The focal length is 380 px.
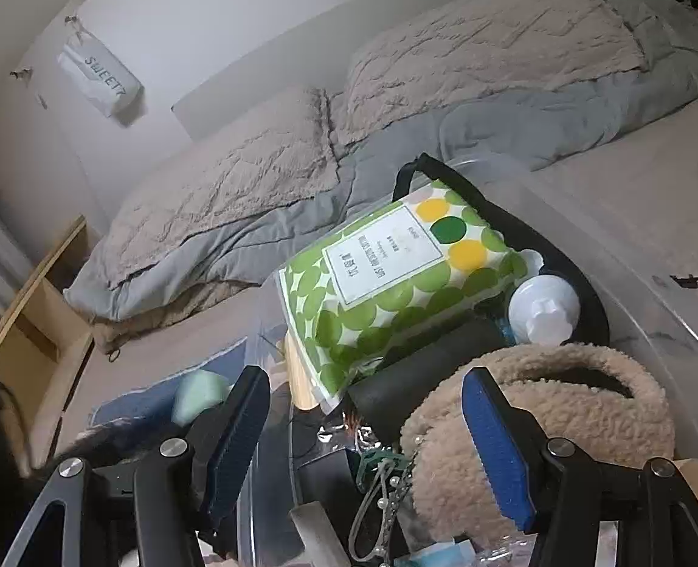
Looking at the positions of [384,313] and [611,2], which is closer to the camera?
[384,313]

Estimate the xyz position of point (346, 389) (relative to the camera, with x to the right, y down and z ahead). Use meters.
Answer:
(-0.002, 0.070, 0.243)

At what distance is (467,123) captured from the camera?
626mm

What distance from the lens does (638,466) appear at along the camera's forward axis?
11.7 cm

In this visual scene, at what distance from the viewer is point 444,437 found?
16.0cm

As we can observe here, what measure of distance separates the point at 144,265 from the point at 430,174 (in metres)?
0.761

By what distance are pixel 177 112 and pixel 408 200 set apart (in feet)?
3.394

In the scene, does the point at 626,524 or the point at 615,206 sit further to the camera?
the point at 615,206

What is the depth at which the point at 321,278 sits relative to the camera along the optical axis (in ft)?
0.906

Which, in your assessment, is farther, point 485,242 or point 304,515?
point 485,242

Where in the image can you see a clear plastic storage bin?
(687, 298)

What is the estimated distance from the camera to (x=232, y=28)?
0.867 m

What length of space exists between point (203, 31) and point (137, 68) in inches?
9.70

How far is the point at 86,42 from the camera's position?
2.474 ft

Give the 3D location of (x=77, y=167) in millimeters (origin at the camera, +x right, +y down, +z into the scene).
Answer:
(-988, -410, 1046)

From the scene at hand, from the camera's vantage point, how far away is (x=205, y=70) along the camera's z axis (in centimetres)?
93.6

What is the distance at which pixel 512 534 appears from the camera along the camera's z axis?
0.129m

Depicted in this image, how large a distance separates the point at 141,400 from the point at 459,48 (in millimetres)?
977
